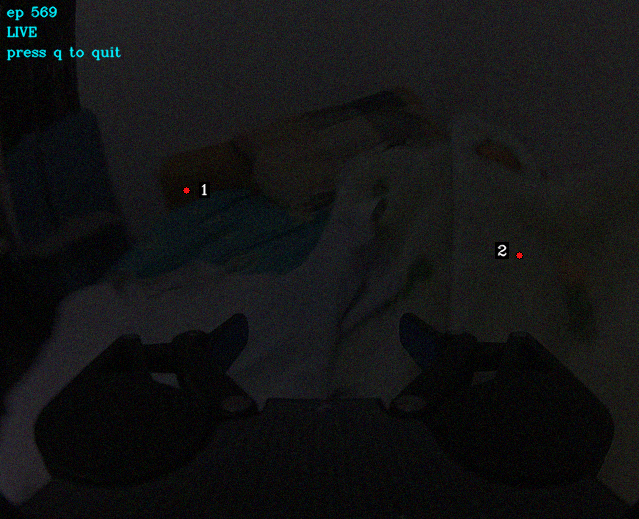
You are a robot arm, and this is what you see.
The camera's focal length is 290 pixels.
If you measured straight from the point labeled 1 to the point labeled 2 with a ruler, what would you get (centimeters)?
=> Best guess: 101.6 cm.
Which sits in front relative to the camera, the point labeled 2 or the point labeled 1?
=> Should be the point labeled 2.
